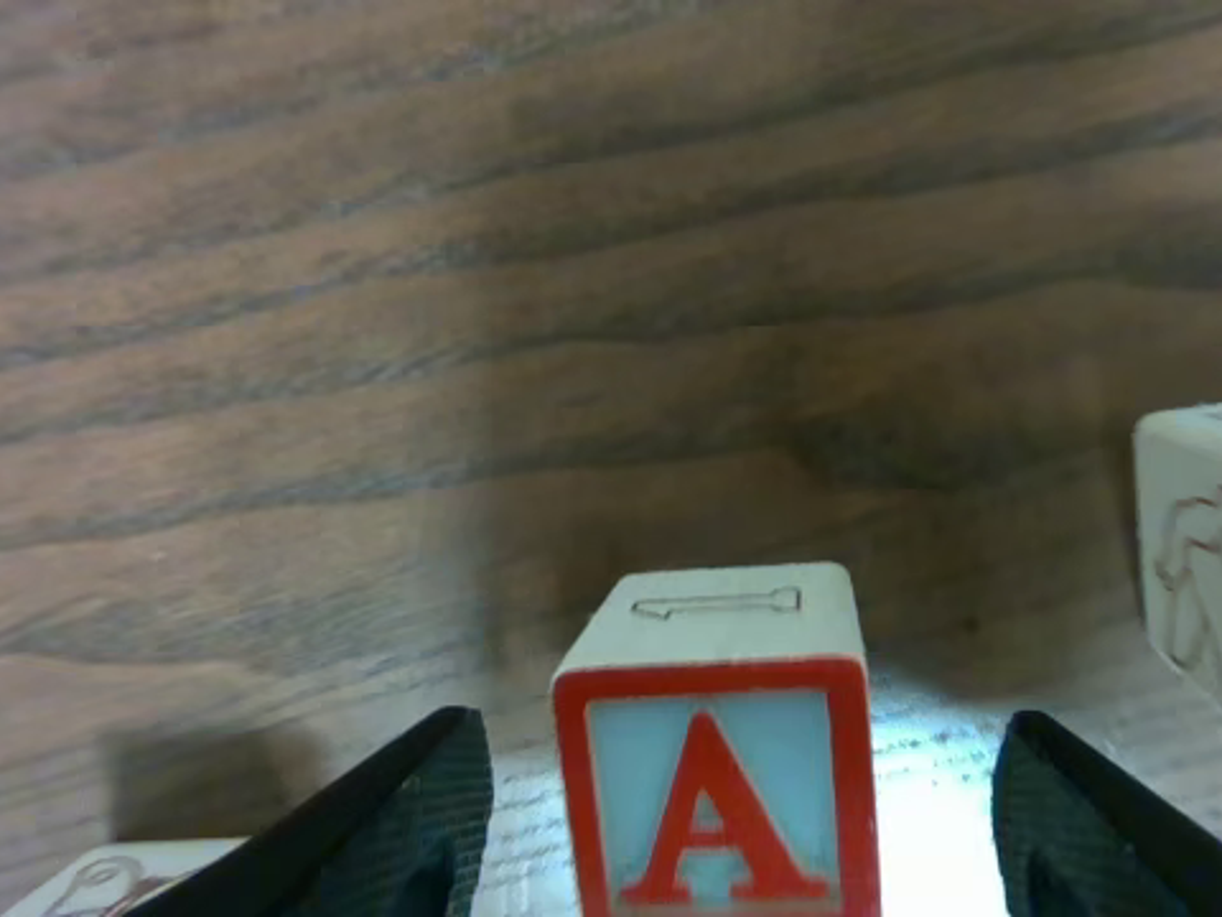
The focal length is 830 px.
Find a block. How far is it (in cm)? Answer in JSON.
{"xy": [709, 678], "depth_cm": 7.5}
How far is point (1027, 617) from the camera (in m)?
0.103
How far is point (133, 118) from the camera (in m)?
0.101
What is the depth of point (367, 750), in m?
0.112
